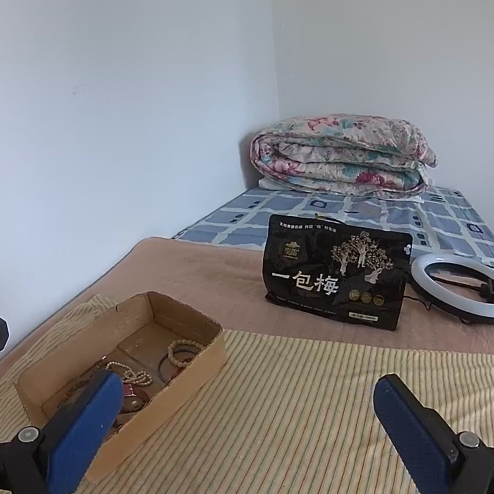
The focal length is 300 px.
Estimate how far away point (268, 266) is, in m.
0.503
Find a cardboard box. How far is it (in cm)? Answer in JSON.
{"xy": [135, 334], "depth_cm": 45.8}
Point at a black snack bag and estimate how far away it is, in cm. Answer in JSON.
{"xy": [332, 269], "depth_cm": 46.1}
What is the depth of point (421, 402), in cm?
30.7
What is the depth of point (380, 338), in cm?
42.4
